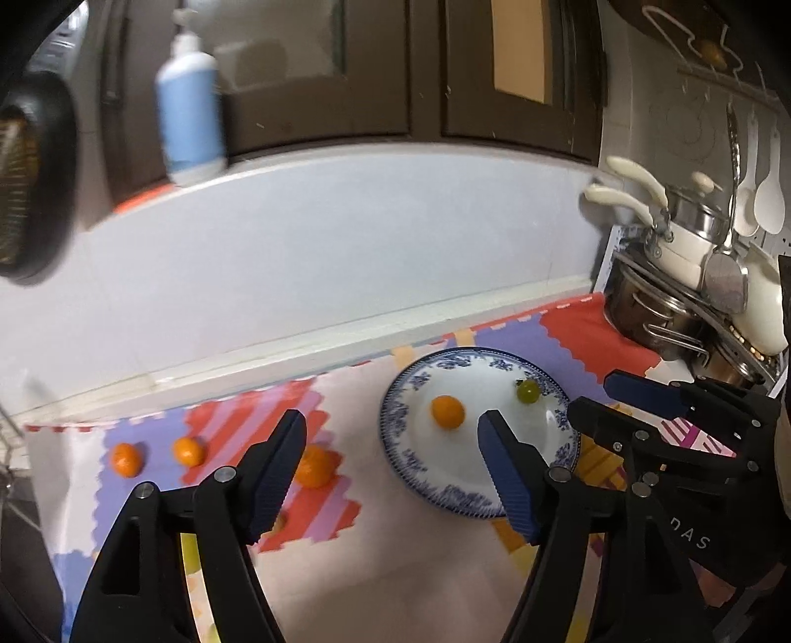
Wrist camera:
Input: Looking at the picture, what's the actual width of the orange fruit located at (448, 412)? Roughly is fine.
Output: 3 cm
Input: Which is further into the scene, the blue-patterned plate located at (396, 421) or the colourful mat located at (569, 337)?
Output: the colourful mat
Input: distance from camera to the green fruit located at (528, 391)? Roughly is fine.
Output: 31 cm
Input: What is the distance between the camera and the orange fruit located at (448, 412)? Roughly is fine.
Output: 29 cm
